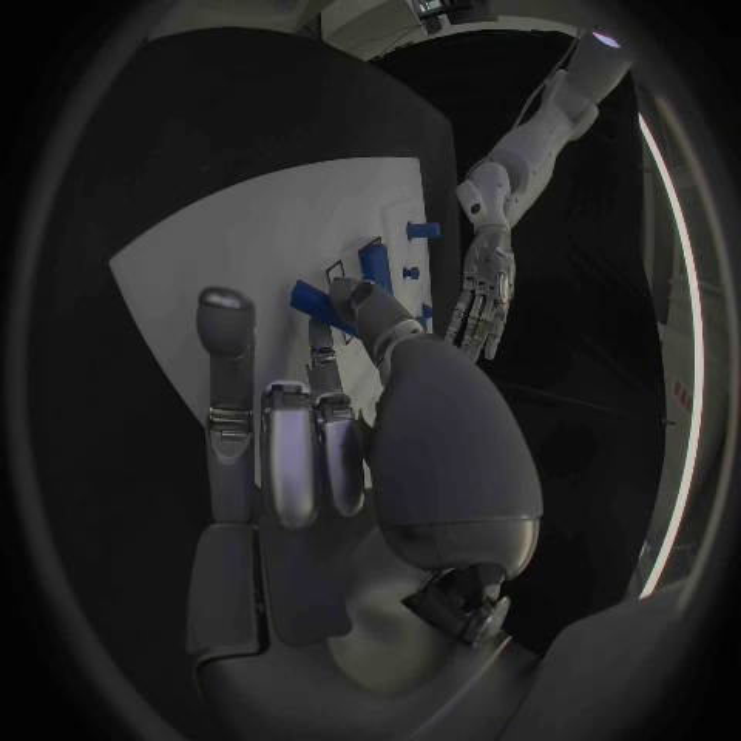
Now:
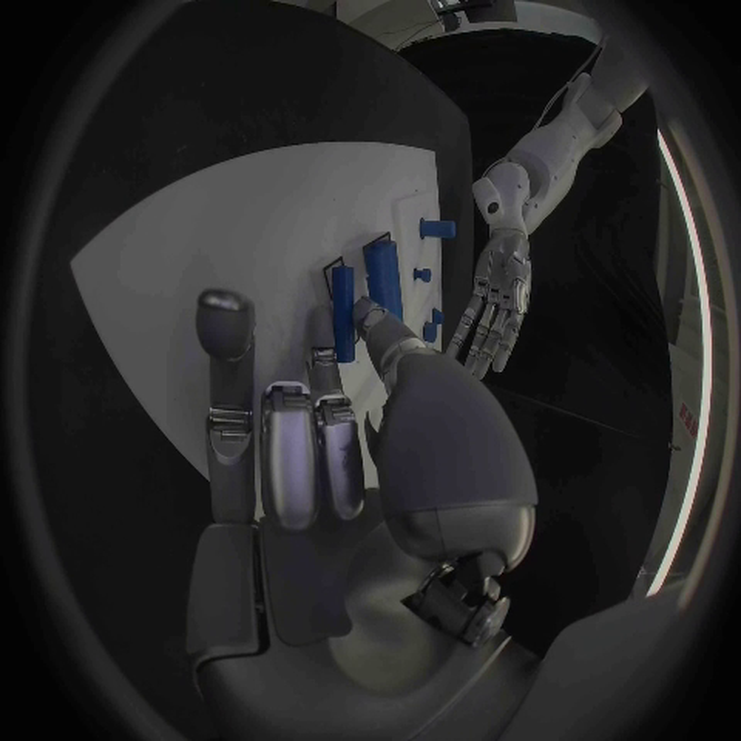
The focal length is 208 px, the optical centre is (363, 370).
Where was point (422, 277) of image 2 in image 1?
[411, 275]
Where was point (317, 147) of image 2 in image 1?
[315, 165]
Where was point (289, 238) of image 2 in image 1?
[295, 246]
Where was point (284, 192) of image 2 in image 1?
[290, 206]
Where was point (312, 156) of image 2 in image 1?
[311, 174]
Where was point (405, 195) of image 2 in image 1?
[392, 202]
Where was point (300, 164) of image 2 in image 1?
[301, 181]
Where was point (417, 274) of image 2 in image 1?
[406, 272]
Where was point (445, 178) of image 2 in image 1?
[429, 182]
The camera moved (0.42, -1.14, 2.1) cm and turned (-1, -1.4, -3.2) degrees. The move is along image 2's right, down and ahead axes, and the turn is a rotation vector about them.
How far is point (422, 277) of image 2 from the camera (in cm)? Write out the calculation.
Same point in image 1: (411, 275)
Lens distortion: too large to triangulate
Estimated depth ≈ 23.2 cm
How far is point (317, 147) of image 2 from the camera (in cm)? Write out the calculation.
Same point in image 1: (315, 165)
Lens distortion: too large to triangulate
Estimated depth ≈ 11.0 cm
